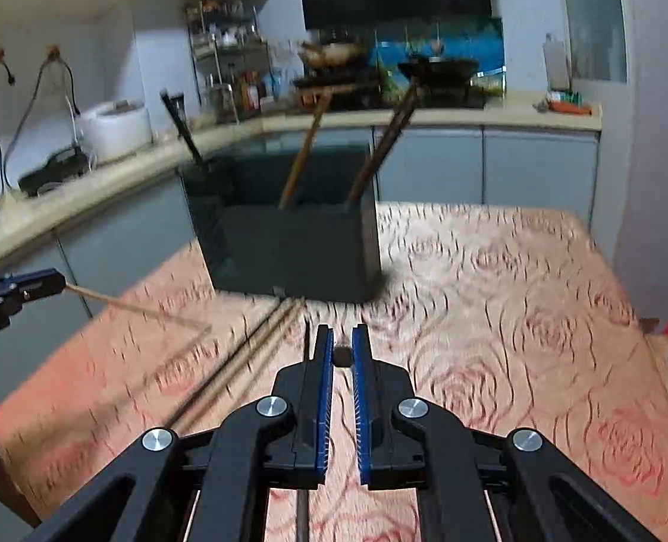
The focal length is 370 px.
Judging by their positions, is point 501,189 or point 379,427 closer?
point 379,427

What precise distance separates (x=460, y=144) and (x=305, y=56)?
0.72 meters

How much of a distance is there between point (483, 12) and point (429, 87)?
0.44 meters

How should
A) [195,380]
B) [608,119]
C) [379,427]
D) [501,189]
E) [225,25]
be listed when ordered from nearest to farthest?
[379,427] < [195,380] < [608,119] < [501,189] < [225,25]

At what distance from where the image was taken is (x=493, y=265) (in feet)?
1.39

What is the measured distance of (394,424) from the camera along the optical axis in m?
0.08

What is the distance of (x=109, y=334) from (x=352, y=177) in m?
0.35

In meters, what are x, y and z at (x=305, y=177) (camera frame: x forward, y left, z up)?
(0.382, 0.031, 0.099)

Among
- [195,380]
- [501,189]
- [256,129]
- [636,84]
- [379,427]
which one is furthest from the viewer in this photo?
[256,129]

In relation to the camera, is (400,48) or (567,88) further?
(400,48)

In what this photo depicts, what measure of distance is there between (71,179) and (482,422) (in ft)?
4.19

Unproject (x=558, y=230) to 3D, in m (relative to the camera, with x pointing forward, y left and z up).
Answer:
(0.478, -0.339, 0.056)

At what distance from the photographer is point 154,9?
1082 millimetres

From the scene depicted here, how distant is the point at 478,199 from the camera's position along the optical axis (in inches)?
44.03

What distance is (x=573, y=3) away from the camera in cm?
88.7

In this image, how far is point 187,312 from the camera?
42.5 centimetres

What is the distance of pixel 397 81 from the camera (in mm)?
1516

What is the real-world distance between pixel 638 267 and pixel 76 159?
5.685 feet

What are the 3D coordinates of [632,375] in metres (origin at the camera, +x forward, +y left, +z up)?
(0.233, -0.261, -0.098)

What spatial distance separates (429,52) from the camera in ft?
4.54

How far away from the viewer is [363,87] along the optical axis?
1.28 m

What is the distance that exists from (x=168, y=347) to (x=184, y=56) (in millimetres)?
1457

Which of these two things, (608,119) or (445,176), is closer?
(608,119)
